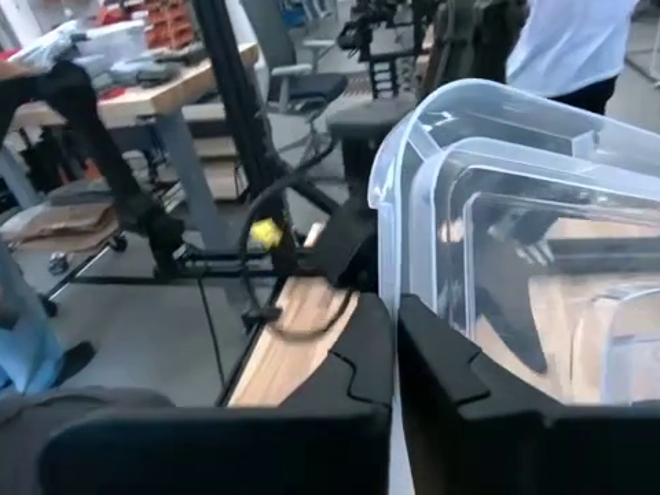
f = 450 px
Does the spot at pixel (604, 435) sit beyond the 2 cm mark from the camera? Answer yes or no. yes
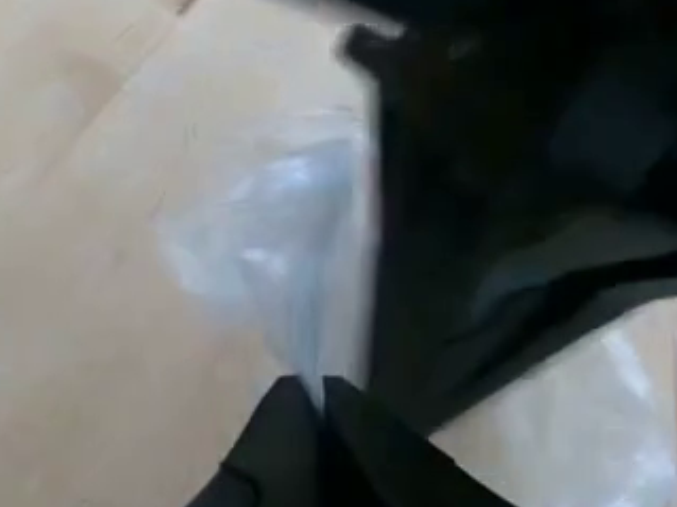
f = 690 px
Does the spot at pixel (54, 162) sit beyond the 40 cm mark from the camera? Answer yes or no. no
